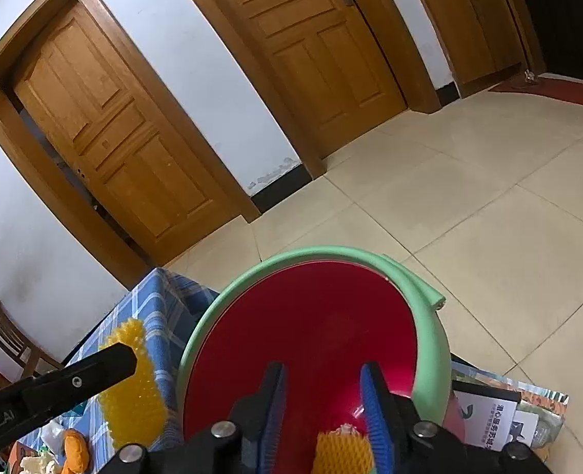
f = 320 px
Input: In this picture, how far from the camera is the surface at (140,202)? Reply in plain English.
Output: The range from the camera to the surface at (140,202) is 191.9 centimeters.
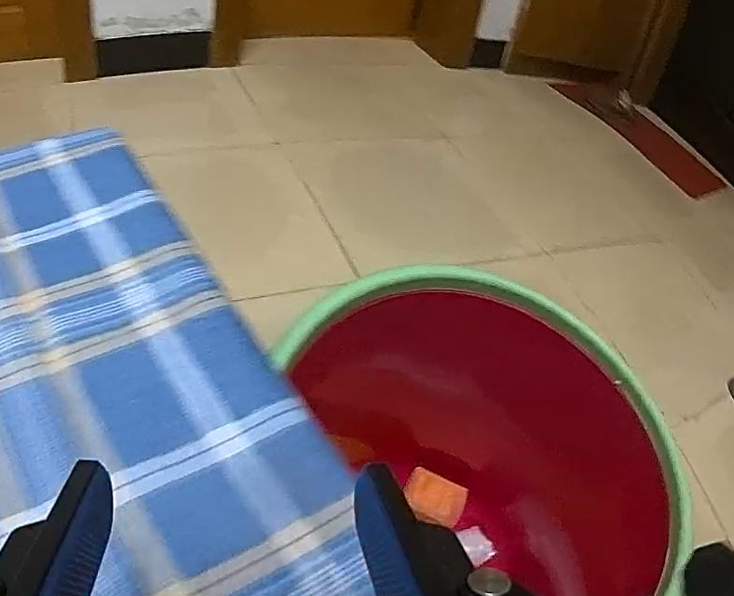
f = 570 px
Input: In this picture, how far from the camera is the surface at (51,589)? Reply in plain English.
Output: The range from the camera to the surface at (51,589) is 6.8 centimeters.
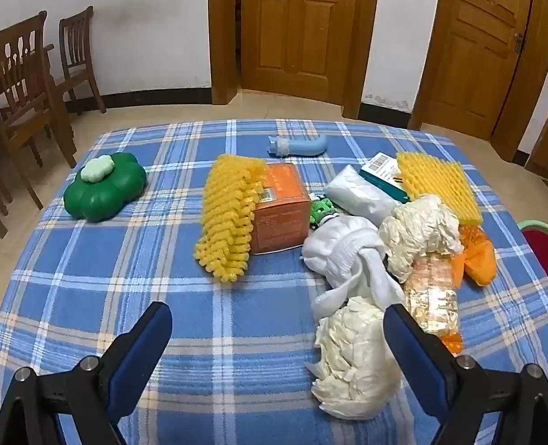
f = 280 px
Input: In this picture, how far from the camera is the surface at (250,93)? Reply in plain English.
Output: The range from the camera to the surface at (250,93) is 190.2 centimeters.
